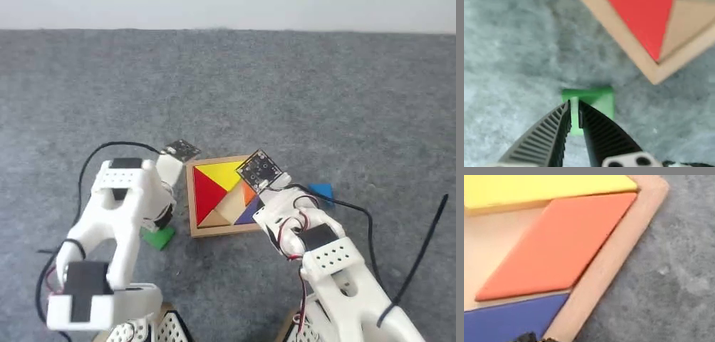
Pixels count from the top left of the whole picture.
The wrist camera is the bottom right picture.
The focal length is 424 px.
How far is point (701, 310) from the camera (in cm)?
18.0
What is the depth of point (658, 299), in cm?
17.6
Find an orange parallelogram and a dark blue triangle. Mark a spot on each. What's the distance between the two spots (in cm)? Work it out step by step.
Orange parallelogram: at (556, 243), depth ≈ 16.1 cm
Dark blue triangle: at (473, 332), depth ≈ 15.0 cm
Difference in the image plane ≈ 4.4 cm
Depth difference = 16.1 - 15.0 = 1.1 cm
Total distance = sqrt(difference in the image plane^2 + depth difference^2) = sqrt(4.4^2 + 1.1^2) = 4.5 cm
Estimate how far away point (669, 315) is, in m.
0.18
